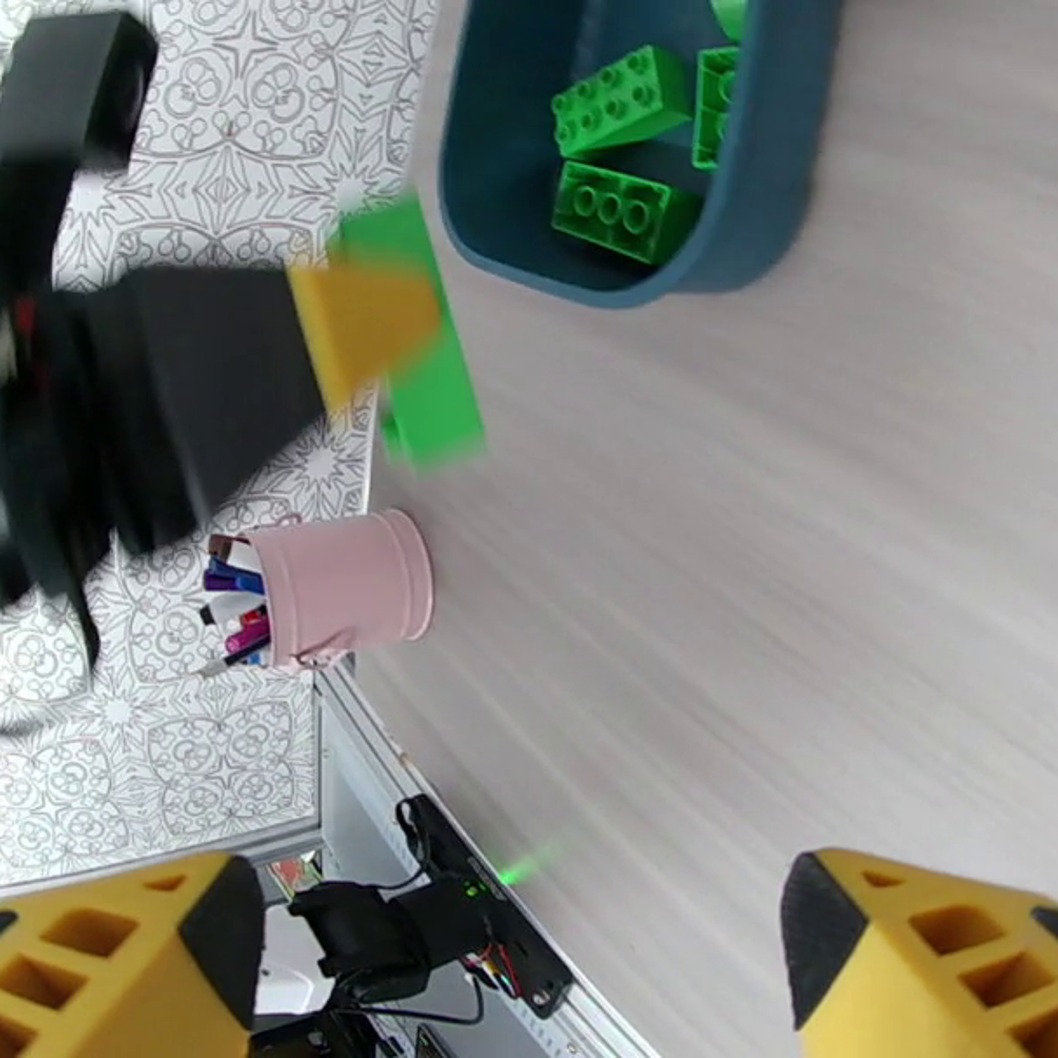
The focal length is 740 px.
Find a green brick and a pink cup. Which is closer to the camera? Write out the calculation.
Green brick: at (716, 60), depth ≈ 21.8 cm
Pink cup: at (348, 582), depth ≈ 44.7 cm
Comparison: 21.8 < 44.7
Answer: green brick
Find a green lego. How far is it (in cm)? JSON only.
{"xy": [634, 96], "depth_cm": 25.0}
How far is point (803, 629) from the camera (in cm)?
26.0
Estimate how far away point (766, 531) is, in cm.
26.8
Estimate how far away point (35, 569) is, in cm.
12.2
